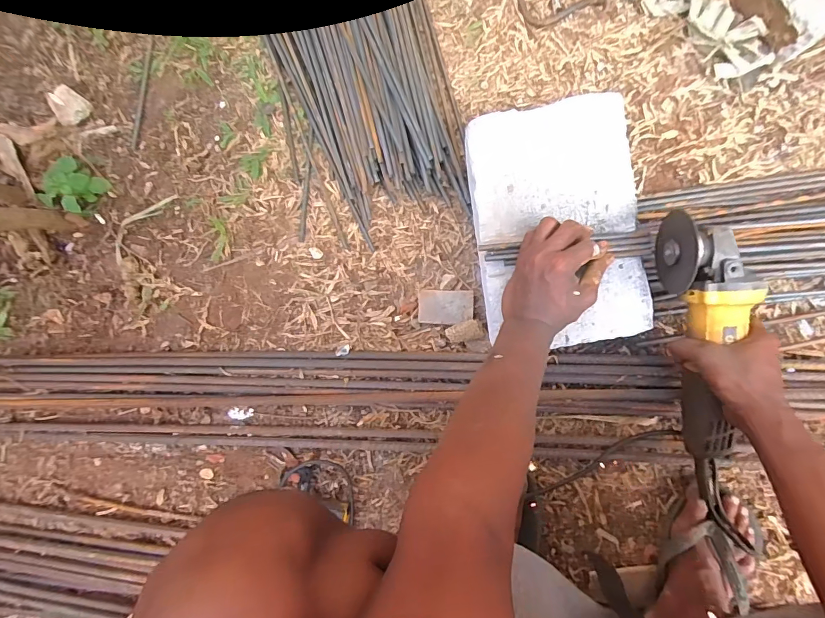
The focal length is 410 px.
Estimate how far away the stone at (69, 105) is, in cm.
70.8
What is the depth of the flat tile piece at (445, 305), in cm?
62.1
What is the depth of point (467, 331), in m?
0.59
